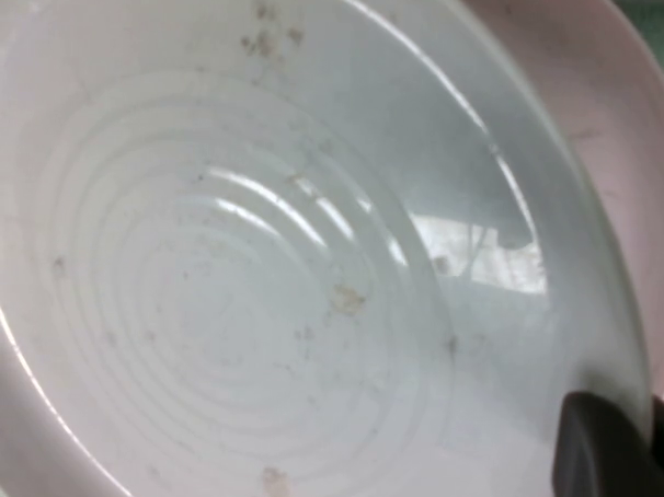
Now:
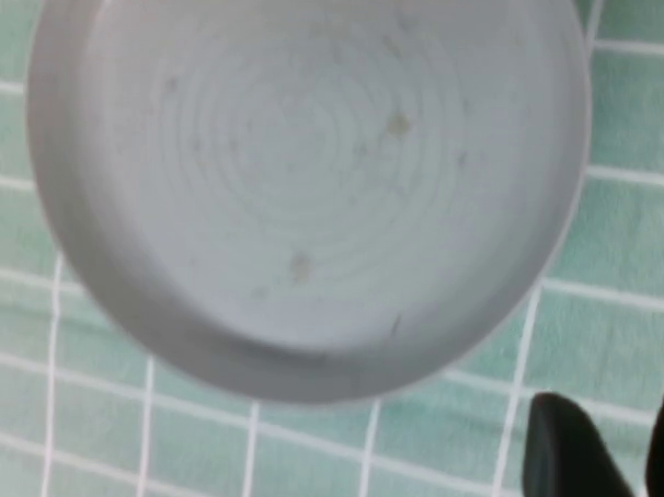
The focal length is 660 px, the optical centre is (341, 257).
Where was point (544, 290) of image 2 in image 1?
hidden
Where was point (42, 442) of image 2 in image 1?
out of view
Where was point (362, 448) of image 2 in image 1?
out of view
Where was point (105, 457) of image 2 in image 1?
out of view
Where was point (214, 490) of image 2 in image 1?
out of view
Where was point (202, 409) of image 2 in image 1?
out of view
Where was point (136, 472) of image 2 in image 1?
out of view
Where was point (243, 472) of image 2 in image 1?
out of view
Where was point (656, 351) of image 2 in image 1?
out of view
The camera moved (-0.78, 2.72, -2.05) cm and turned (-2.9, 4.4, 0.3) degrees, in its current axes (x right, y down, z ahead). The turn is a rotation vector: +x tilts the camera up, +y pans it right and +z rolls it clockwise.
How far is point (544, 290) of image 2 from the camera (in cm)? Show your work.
Match in image 1: hidden, so can't triangulate
Estimated depth ≈ 23.3 cm
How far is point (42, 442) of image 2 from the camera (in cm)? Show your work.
Match in image 1: out of view, so can't triangulate
Estimated depth ≈ 31.3 cm
